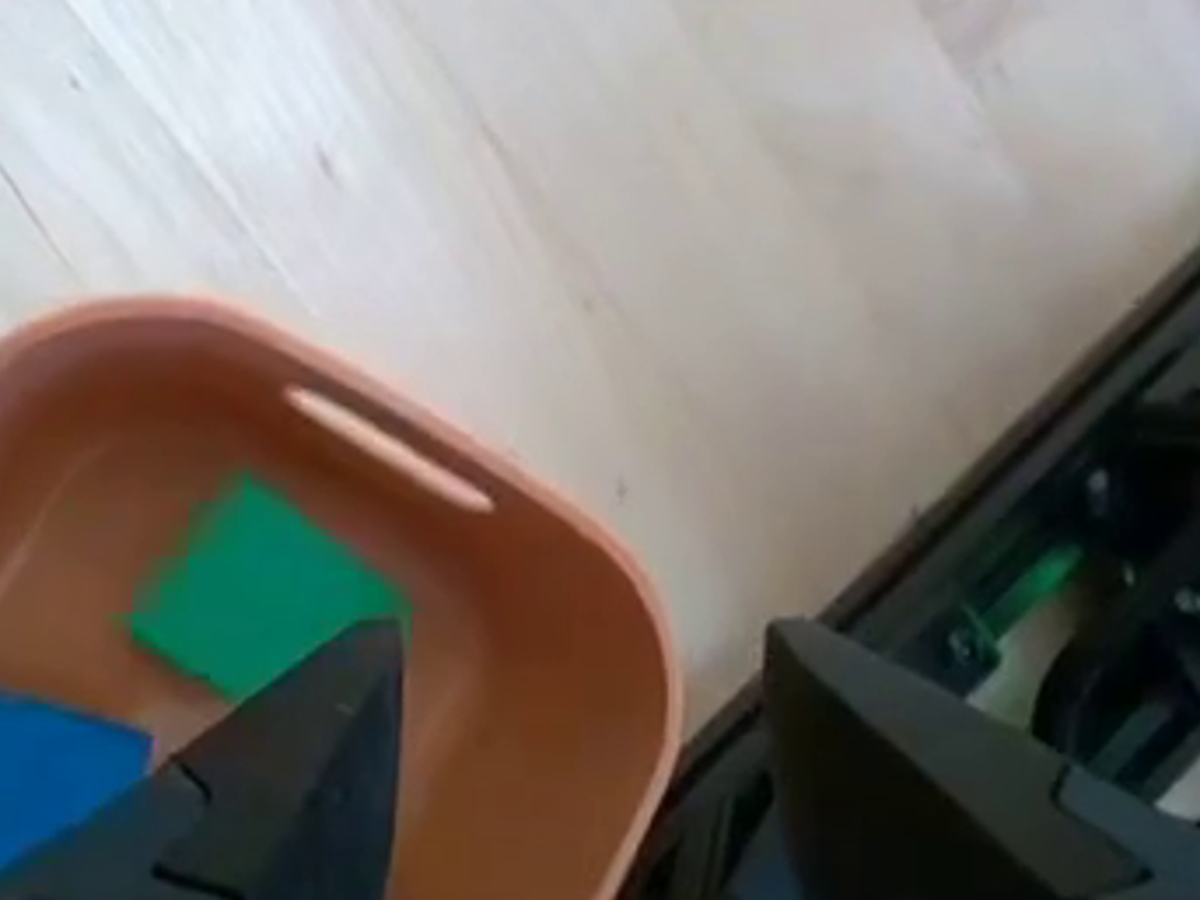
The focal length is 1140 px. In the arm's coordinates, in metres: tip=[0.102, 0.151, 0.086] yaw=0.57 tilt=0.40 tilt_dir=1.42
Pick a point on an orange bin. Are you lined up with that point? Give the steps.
Orange bin: pixel (554, 618)
Where the gripper would land: (395, 534)
Offset right in the image ~ 0.022 m
Offset up in the image ~ -0.012 m
Image right, in the arm's axes = (cos(yaw), sin(yaw)) = (cos(0.57), sin(0.57)) = (0.842, 0.540)
Image up, in the arm's axes = (-sin(yaw), cos(yaw)) = (-0.540, 0.842)
Move = offset right * image right + offset up * image up = 0.022 * (0.842, 0.540) + (-0.012) * (-0.540, 0.842) = (0.025, 0.002) m
Goal = tip + move = (0.102, 0.151) + (0.025, 0.002) = (0.127, 0.153) m
Distance to move = sqrt(0.025**2 + 0.002**2) = 0.025 m
Lined up (within 0.02 m)? 0.025 >= 0.02, so no
